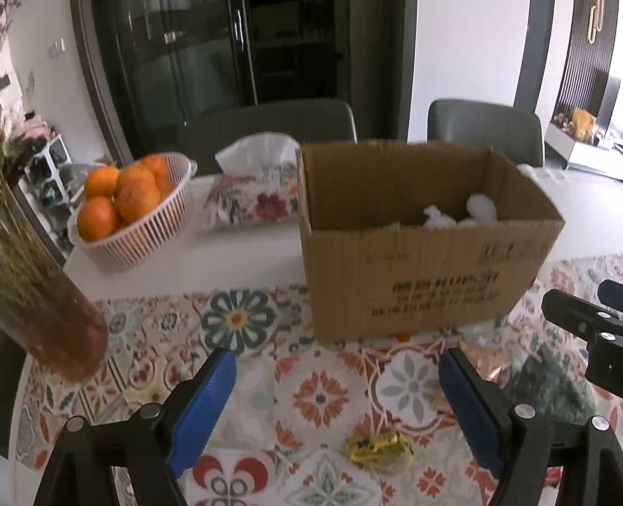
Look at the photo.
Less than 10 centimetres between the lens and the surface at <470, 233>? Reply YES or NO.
NO
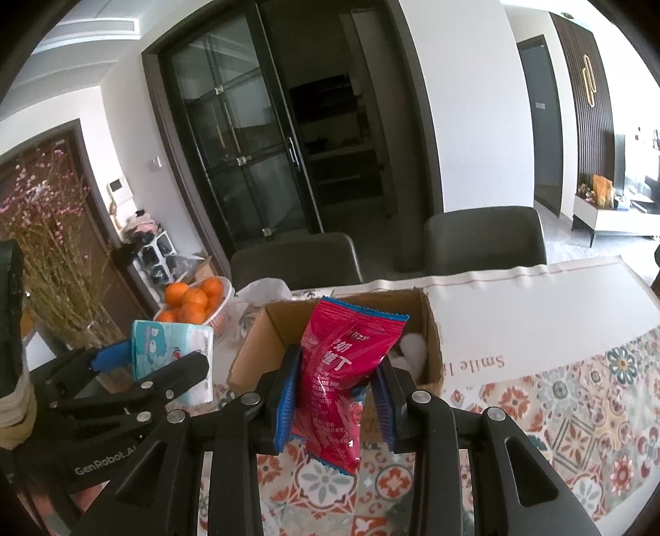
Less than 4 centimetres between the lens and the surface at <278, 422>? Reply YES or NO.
NO
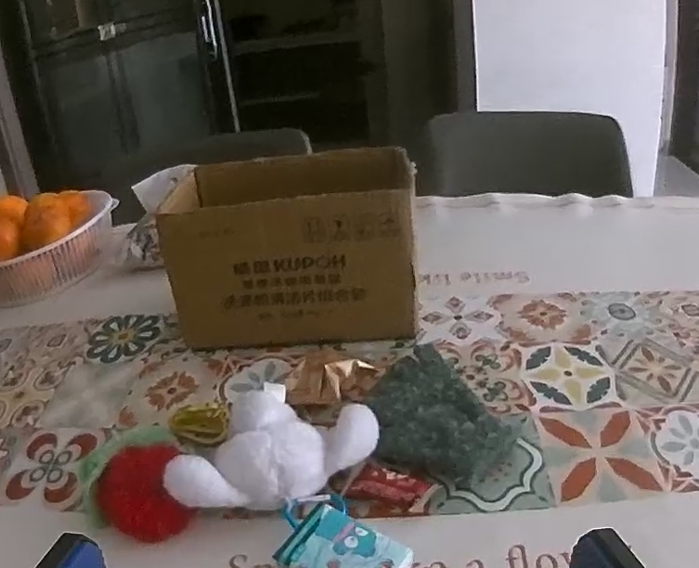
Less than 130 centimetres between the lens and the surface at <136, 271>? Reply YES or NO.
YES
